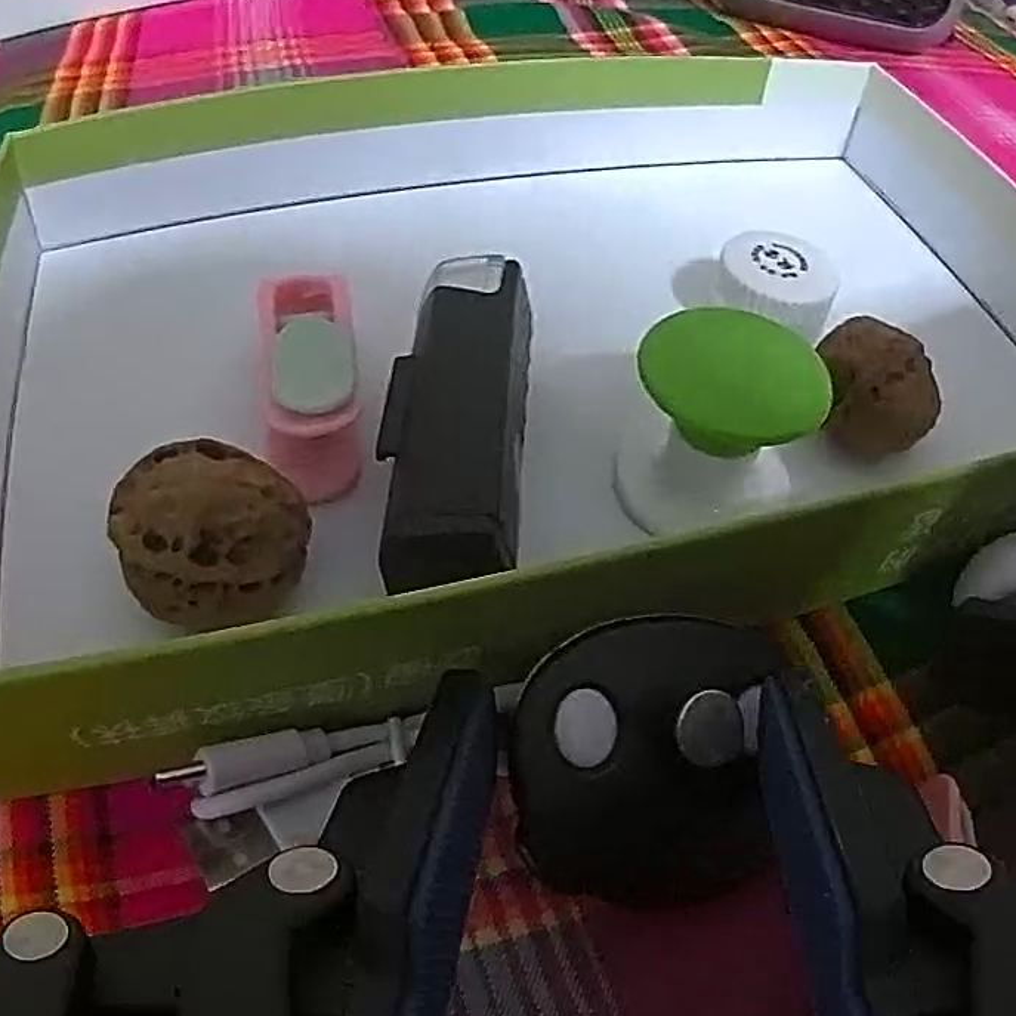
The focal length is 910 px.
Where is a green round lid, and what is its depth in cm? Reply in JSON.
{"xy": [737, 383], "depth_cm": 15.0}
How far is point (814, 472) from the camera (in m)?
0.18
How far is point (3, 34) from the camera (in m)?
0.29
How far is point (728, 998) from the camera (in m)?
0.11
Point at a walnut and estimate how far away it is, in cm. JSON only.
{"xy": [210, 530], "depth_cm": 12.3}
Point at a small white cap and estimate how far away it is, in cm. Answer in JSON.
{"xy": [777, 275], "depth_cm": 19.4}
